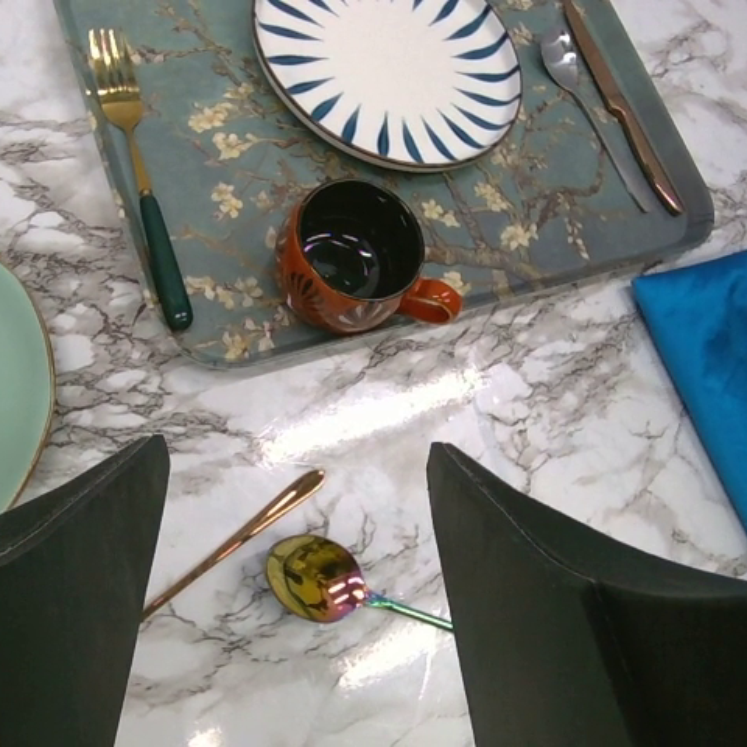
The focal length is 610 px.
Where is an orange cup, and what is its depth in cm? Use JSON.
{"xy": [349, 249], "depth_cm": 36.9}
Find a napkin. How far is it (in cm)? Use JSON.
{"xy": [729, 318], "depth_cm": 45.9}
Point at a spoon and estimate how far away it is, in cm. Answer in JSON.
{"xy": [315, 576], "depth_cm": 29.8}
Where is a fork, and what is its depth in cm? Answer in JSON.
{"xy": [117, 84], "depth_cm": 37.3}
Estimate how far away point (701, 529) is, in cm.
41.3
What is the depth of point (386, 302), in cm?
32.3
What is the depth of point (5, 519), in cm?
9.5
